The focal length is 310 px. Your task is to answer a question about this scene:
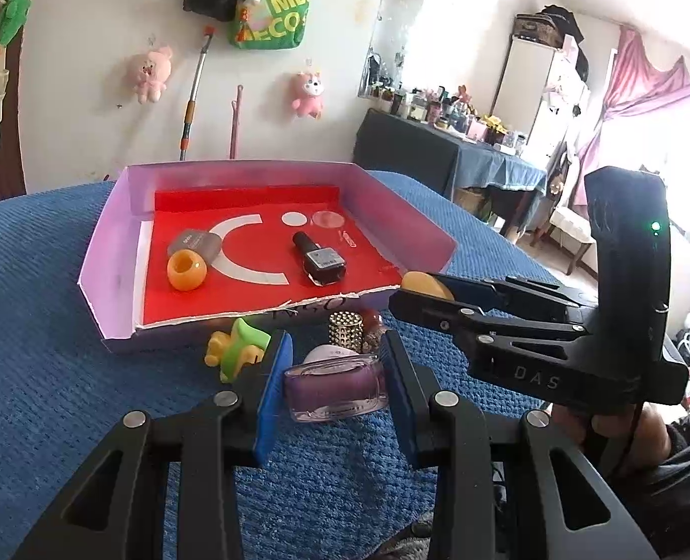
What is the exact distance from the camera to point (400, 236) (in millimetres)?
363

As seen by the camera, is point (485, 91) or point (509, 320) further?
point (485, 91)

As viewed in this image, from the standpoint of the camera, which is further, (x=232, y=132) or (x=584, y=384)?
(x=232, y=132)

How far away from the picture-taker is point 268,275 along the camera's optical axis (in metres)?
0.296

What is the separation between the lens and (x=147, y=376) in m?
0.178

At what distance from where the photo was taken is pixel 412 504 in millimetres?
153

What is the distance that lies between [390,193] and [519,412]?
284 mm

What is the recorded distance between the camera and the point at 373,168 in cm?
162.2

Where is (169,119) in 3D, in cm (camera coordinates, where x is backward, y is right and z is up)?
(-107.5, -77.1, 69.8)

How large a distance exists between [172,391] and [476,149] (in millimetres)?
1536

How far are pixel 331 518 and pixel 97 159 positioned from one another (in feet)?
5.041

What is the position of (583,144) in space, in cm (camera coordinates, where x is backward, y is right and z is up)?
(-222.3, 242.1, 130.5)

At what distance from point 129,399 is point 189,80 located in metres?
1.371

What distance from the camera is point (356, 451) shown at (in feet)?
0.585

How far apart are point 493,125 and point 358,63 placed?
1.051 m

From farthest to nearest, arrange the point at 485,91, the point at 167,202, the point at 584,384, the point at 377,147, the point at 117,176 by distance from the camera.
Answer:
1. the point at 485,91
2. the point at 377,147
3. the point at 117,176
4. the point at 167,202
5. the point at 584,384

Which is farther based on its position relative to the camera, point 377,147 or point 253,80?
point 377,147

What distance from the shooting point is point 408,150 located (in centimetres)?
140.0

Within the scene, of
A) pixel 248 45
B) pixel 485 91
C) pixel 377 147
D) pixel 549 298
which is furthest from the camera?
pixel 485 91

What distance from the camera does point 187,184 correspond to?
0.334m

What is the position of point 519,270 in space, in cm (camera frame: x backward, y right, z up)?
(-43.2, 27.2, 1.1)

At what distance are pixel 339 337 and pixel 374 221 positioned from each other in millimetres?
221

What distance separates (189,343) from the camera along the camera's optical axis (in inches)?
7.89
